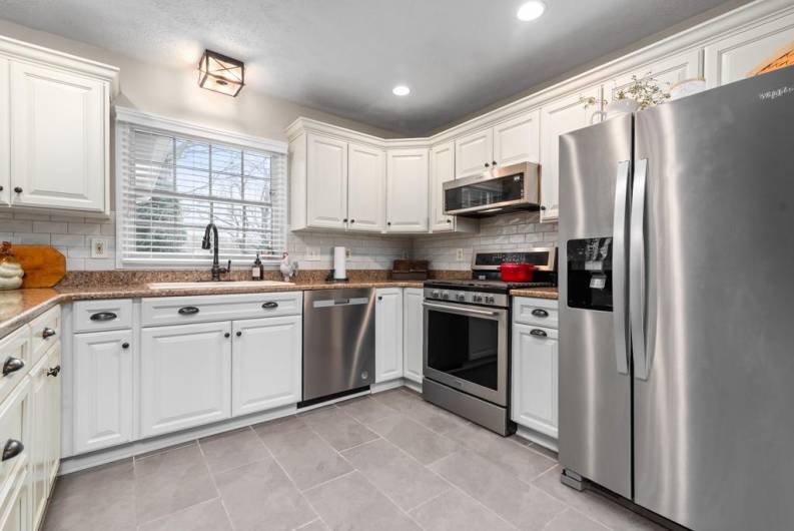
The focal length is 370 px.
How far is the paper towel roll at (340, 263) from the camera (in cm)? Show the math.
Endpoints: (340, 246), (339, 280)
Real size ≈ 30.8 cm
Apparent size = sqrt((340 - 339)^2 + (280 - 246)^2) = 34 px
Depth = focal length * real size / apparent size = 370 * 30.8 / 34 = 335.2 cm
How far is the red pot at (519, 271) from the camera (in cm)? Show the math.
Endpoints: (499, 271), (533, 273)
Real size ≈ 24.8 cm
Apparent size = sqrt((533 - 499)^2 + (273 - 271)^2) = 34 px
Depth = focal length * real size / apparent size = 370 * 24.8 / 34 = 269.9 cm
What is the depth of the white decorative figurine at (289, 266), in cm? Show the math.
Endpoints: (288, 251), (284, 281)
Real size ≈ 25.3 cm
Apparent size = sqrt((288 - 284)^2 + (281 - 251)^2) = 30 px
Depth = focal length * real size / apparent size = 370 * 25.3 / 30 = 312.0 cm
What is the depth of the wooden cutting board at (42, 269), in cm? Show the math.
Endpoints: (16, 259), (66, 259)
Real size ≈ 30.4 cm
Apparent size = 66 - 16 = 50 px
Depth = focal length * real size / apparent size = 370 * 30.4 / 50 = 225.0 cm
